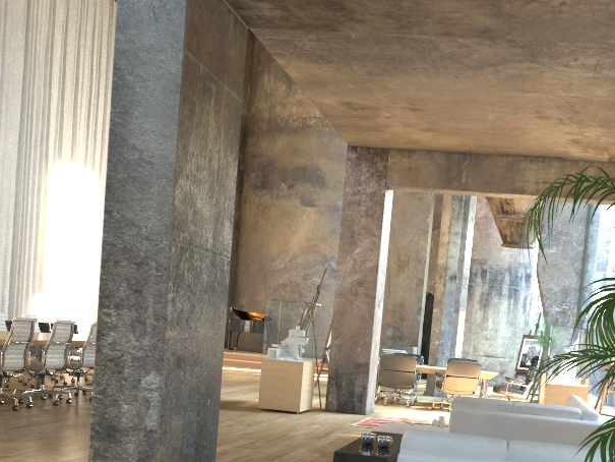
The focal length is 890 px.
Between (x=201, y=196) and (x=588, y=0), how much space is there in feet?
8.75

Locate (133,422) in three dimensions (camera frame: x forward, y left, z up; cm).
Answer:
(551, 108, -117)

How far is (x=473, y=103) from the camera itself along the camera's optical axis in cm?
1037

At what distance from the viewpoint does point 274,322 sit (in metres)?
39.6

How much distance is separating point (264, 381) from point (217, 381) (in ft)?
19.4

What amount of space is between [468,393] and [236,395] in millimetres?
3909

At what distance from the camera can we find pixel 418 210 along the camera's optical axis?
20065 millimetres

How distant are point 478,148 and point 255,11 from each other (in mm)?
6646

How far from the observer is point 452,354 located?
20551 millimetres

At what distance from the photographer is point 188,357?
5918mm

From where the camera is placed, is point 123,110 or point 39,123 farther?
point 39,123

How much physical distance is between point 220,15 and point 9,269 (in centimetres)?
1444

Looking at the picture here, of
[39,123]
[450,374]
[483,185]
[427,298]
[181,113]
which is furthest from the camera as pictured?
[427,298]

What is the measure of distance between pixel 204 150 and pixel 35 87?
15.2 meters

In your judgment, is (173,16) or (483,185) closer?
(173,16)

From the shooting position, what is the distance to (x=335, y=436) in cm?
992

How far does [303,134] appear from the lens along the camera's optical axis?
27691 mm

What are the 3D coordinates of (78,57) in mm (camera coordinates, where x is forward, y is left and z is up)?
(22066, 5129, 3789)

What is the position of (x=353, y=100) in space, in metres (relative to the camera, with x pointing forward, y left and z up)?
(10.85, -0.54, 1.48)

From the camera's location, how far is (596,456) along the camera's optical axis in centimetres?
406

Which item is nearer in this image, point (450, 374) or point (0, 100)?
point (450, 374)

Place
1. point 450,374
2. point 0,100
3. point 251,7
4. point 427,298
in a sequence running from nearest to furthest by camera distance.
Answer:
point 251,7 → point 450,374 → point 0,100 → point 427,298

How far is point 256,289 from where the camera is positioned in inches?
1095
